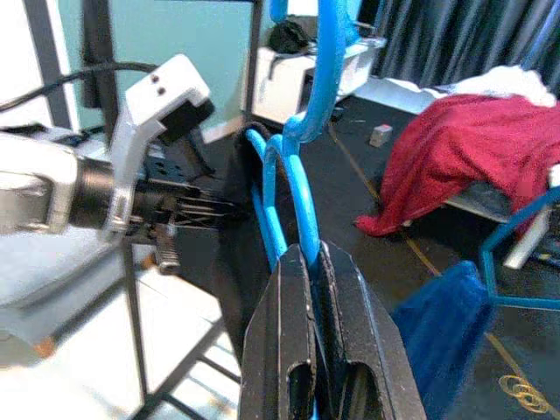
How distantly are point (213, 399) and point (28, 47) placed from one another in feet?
3.48

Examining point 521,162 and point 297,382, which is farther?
point 521,162

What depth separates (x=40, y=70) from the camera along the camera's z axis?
1.03 m

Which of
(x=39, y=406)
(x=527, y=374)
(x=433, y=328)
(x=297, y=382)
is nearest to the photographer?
(x=297, y=382)

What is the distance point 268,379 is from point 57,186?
213mm

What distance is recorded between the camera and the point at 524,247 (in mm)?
1385

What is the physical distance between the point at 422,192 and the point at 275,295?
1287 mm

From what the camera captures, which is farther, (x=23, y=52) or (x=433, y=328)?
(x=23, y=52)

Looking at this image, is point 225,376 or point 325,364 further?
point 225,376

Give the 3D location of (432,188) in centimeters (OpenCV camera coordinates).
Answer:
(53.4, -5.4, 123.3)

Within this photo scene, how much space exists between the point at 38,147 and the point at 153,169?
72 millimetres

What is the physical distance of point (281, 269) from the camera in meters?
0.08

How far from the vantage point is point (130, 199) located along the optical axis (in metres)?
0.24

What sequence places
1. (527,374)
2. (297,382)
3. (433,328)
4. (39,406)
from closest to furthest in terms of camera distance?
1. (297,382)
2. (433,328)
3. (39,406)
4. (527,374)

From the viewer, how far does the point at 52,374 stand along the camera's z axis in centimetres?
84.6

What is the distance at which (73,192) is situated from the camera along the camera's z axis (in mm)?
227

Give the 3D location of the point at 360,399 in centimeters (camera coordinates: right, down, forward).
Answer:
(1.5, 3.5, 6.3)

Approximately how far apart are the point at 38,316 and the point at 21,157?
0.67 meters

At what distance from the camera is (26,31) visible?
38.07 inches

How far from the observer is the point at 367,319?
7.1 cm

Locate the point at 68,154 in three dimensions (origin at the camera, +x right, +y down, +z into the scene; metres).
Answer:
(-0.137, -0.032, 0.229)

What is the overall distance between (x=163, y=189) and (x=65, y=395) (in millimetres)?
827

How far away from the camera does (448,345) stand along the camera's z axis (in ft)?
0.93
